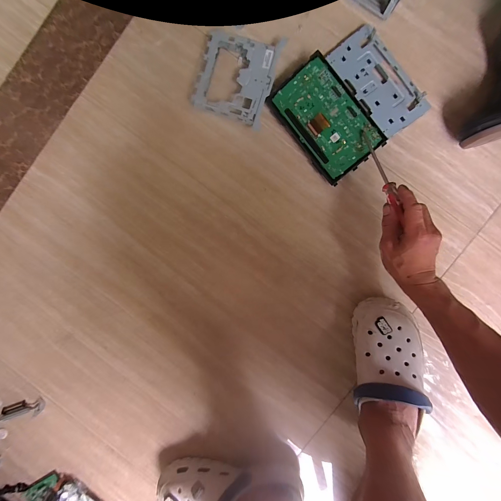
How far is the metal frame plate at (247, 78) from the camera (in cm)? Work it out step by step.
Edge pixels: (279, 38), (252, 127)
Physical size ≈ 17.5 cm
Size in pixels = √((279 - 252)² + (127 - 38)²) = 93 px
Focal length ≈ 230 px
Depth = focal length × physical size / size in pixels = 230 × 17.5 / 93 = 43.3 cm
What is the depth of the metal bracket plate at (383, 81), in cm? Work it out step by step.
Edge pixels: (345, 38), (411, 123)
Physical size ≈ 20.2 cm
Size in pixels = √((411 - 345)² + (123 - 38)²) = 108 px
Depth = focal length × physical size / size in pixels = 230 × 20.2 / 108 = 43.0 cm
